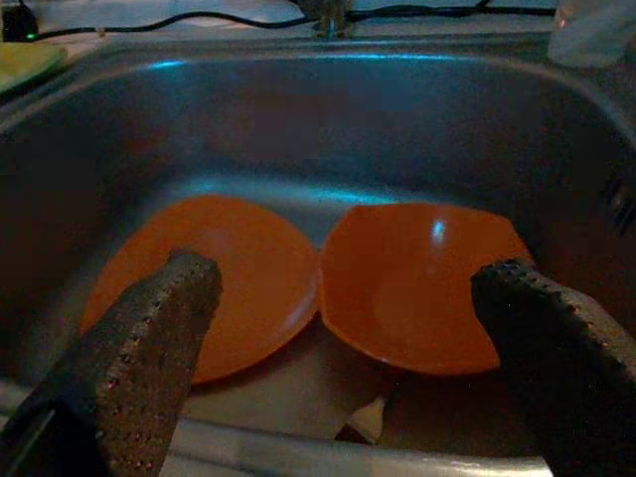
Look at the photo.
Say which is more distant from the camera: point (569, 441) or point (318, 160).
point (318, 160)
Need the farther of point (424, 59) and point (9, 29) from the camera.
point (9, 29)
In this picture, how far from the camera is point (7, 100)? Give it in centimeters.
35.0
